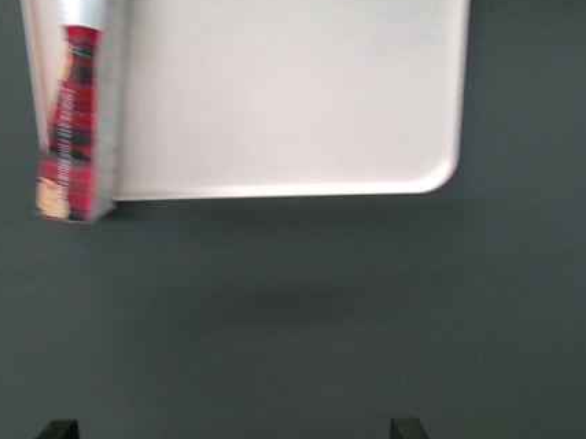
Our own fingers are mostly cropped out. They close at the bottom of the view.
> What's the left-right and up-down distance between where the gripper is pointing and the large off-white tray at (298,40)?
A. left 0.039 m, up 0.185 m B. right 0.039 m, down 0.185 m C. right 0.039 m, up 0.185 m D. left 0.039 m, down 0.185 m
C.
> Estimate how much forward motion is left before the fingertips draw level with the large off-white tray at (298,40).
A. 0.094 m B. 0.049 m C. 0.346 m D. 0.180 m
C.
